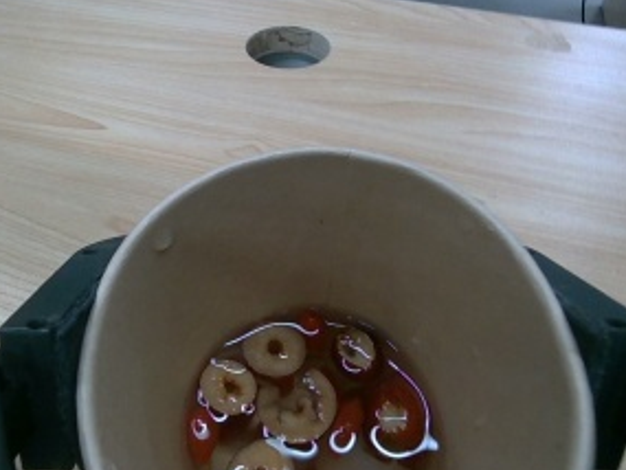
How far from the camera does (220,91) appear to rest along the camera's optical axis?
0.248m

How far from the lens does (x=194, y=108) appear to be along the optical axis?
238mm

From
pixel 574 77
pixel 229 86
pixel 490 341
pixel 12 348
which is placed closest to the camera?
pixel 12 348

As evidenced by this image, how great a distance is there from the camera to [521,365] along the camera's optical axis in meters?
0.080

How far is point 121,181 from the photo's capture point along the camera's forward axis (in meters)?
0.200

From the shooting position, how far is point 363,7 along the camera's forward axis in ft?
1.048

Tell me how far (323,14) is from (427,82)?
93mm

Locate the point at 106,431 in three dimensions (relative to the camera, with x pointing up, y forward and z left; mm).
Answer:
(-28, 64, 29)

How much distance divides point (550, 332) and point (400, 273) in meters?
0.033

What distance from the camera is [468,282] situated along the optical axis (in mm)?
90

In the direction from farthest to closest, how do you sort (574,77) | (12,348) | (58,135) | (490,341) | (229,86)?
(574,77), (229,86), (58,135), (490,341), (12,348)

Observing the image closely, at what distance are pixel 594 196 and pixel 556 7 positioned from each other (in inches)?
69.43

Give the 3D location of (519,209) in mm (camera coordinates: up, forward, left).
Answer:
(10, 207, -84)

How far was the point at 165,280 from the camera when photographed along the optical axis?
0.280ft

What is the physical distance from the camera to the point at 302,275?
113 mm

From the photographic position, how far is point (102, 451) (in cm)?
6.0

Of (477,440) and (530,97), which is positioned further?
(530,97)

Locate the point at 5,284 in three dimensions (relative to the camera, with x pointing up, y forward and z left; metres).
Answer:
(-0.018, 0.162, 0.113)

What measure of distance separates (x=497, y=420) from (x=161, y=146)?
18.3cm

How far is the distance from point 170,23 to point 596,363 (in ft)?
0.982

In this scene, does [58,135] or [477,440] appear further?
[58,135]

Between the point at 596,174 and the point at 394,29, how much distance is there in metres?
0.146
